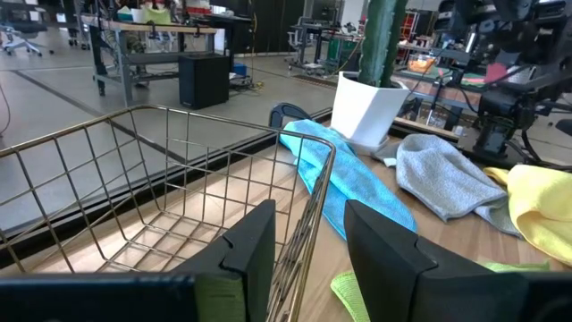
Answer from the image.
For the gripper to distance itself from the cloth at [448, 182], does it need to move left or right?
left
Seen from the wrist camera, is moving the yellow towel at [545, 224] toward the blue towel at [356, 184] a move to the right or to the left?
left
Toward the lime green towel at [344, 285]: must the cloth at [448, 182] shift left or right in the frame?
left
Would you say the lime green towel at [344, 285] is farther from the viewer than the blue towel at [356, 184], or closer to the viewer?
closer
